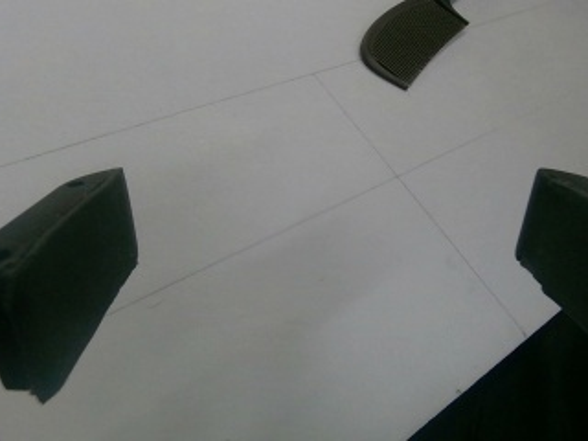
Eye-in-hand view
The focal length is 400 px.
Query: Is the knife blade seen at x=412, y=33 less than 0.2 meters away from where the picture was taken?
Result: Nope
Query: Can you see whether pixel x=471, y=326 or pixel x=78, y=87 is farther from the camera?
Result: Pixel x=78, y=87
Query: Depth reading at pixel x=280, y=204?
Result: 0.210 meters
Query: Which is nearer in depth, pixel x=32, y=162 or pixel x=173, y=361?
Result: Pixel x=173, y=361
Query: If you measured straight from pixel x=32, y=162 to the knife blade seen at x=412, y=33 with a ruler, what would you get?
Result: 0.264 meters
Query: Please report the distance between the lens and pixel x=254, y=219.
Result: 0.203 meters
Query: How far back from the lens is pixel x=357, y=322?
Result: 0.186 meters
